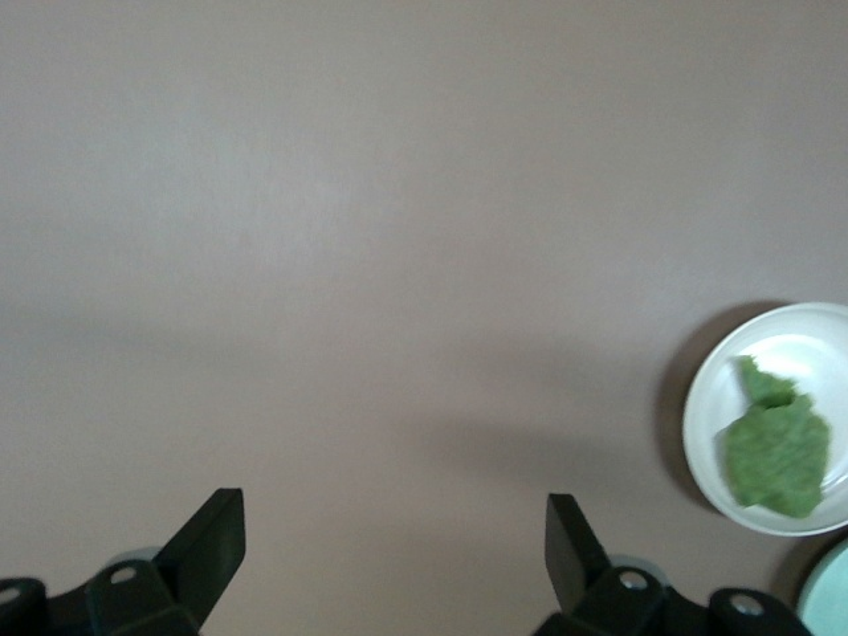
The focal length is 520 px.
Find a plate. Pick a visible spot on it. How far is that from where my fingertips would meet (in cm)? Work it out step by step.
Where the fingertips would meet: at (395, 517), depth ~ 16.4 cm
Plate: at (708, 429), depth ~ 43.9 cm
Forward = object depth - fingertip depth = 43.9 - 16.4 = 27.5 cm
Right of the fingertips ~ 25.1 cm
Down from the fingertips ~ 2.9 cm
Distance = sqrt(forward**2 + right**2 + down**2) = sqrt(27.5**2 + 25.1**2 + 2.9**2) = 37.3 cm
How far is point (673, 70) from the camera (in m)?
0.419
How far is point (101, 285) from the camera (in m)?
0.425
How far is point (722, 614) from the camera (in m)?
0.094
